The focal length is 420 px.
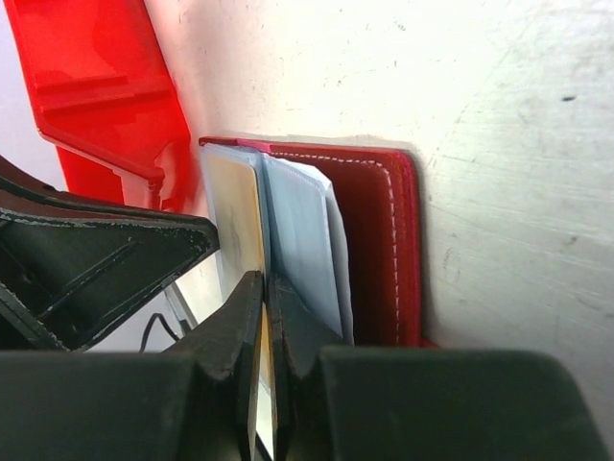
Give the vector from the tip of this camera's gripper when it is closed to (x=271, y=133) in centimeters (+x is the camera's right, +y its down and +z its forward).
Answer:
(0.4, -5.0, -1.2)

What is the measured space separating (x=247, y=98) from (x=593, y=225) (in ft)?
0.390

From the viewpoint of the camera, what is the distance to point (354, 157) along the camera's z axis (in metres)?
0.093

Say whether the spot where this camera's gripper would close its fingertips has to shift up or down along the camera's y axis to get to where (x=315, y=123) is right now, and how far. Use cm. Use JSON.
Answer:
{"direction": "up", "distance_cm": 4.6}

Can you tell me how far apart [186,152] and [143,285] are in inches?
4.04

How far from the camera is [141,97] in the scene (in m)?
0.230

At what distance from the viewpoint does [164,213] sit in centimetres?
18.6

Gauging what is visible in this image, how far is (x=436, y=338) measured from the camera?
90 mm

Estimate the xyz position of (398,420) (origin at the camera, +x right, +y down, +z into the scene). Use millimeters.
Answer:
(7, 14, 31)

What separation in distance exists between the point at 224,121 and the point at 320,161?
0.090m

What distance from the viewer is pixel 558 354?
0.213 ft

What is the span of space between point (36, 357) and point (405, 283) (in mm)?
70

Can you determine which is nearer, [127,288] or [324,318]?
[324,318]

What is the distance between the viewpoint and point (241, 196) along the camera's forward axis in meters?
0.146

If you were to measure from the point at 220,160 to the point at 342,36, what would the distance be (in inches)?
3.39

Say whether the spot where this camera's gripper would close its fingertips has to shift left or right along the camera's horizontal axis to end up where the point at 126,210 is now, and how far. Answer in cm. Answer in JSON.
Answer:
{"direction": "left", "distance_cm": 6.6}

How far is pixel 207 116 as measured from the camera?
0.201m

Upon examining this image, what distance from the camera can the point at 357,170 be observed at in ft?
0.301

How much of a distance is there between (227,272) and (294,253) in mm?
82

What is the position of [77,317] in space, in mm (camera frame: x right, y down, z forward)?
(-102, 38, 176)

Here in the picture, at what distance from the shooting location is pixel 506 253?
0.224 ft

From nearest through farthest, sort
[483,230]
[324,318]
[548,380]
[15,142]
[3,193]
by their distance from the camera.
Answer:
[548,380]
[483,230]
[324,318]
[3,193]
[15,142]

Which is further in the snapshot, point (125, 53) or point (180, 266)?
point (125, 53)

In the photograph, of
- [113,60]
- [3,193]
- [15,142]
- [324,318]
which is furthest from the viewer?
[15,142]

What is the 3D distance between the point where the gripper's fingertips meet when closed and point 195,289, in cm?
28.9

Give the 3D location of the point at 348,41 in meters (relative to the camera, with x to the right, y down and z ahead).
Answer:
(0.009, -0.040, 0.088)

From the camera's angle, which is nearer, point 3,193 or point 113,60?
point 3,193
